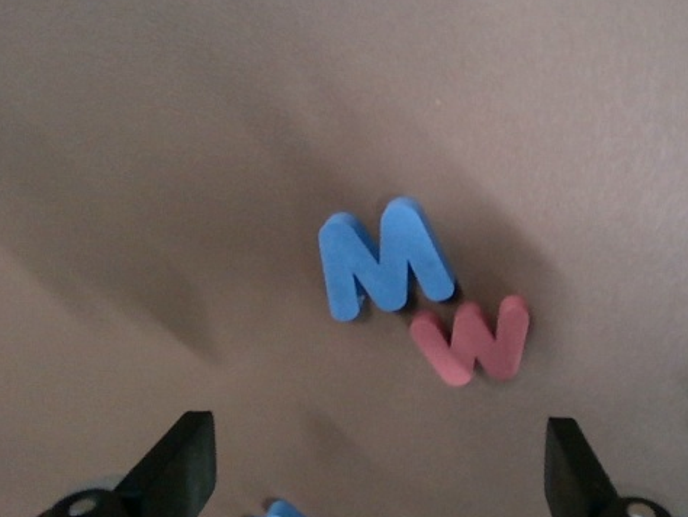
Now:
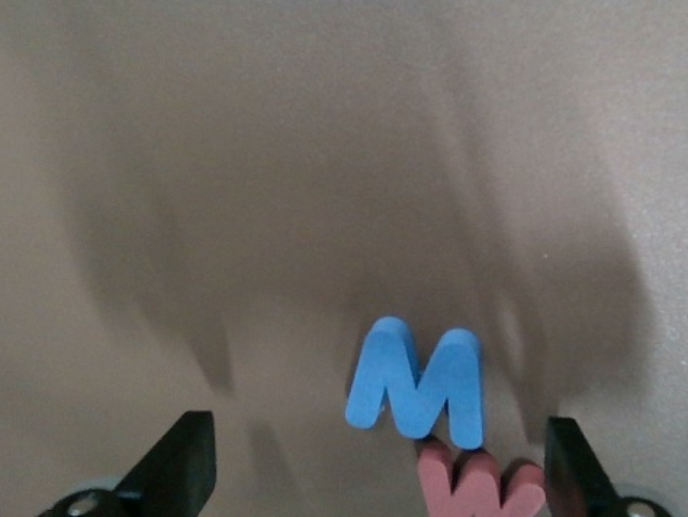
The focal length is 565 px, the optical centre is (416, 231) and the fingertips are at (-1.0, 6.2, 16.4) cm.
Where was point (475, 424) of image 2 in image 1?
[441, 274]
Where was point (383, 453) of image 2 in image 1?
[382, 339]
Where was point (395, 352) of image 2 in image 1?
[348, 238]
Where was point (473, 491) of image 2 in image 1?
[466, 336]
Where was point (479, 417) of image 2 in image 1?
[442, 266]
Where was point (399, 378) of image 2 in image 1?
[360, 260]
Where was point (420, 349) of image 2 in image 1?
[369, 229]
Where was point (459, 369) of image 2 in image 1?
[407, 230]
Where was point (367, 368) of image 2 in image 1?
[331, 263]
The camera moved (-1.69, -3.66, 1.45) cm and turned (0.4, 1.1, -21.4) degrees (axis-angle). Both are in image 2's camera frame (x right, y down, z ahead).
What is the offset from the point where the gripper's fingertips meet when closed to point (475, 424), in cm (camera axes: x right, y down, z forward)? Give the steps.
In image 1: (441, 274)
Lens distortion: small
With the camera's turn undone = (441, 274) rotated by (-0.4, -1.1, 21.4) degrees = (412, 282)
Disparity in y = 282 - 424 = -142 px
Pixels from centre = 282 - 231 = 51 px
Depth = (focal length * move down - pixels from centre * move ahead) / disparity = (565 * (-3.66) - 51 * 1.45) / (-142) = (-2067.9 - 73.95) / (-142) = -2141.85 / (-142) = 15.1 cm
Right of the camera = (x - centre x) * depth / focal length = (475 - 416) * 15.1 / 565 = 1.6 cm
Down from the camera = (y - centre y) * depth / focal length = (424 - 231) * 15.1 / 565 = 5.2 cm
From the fingertips = (right, down, depth) - fingertips = (1.6, 5.2, 15.1) - (-1.0, 6.2, 16.4) = (2.6, -1.0, -1.3) cm
If I closed now, would that point be between the fingertips? maybe
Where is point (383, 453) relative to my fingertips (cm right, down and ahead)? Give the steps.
In image 1: (382, 339)
Lens distortion: small
With the camera's turn undone = (382, 339) rotated by (-0.4, -1.1, 21.4) degrees = (333, 321)
Disparity in y = 321 - 453 = -132 px
Pixels from centre = 321 - 231 = 90 px
Depth = (focal length * move down - pixels from centre * move ahead) / disparity = (565 * (-3.66) - 90 * 1.45) / (-132) = (-2067.9 - 130.5) / (-132) = -2198.4 / (-132) = 16.7 cm
Right of the camera = (x - centre x) * depth / focal length = (383 - 416) * 16.7 / 565 = -1.0 cm
Down from the camera = (y - centre y) * depth / focal length = (453 - 231) * 16.7 / 565 = 6.6 cm
From the fingertips = (right, down, depth) - fingertips = (-1.0, 6.6, 16.7) - (-1.0, 6.2, 16.4) = (0.0, 0.4, 0.3) cm
If I closed now, would that point be between the fingertips? yes
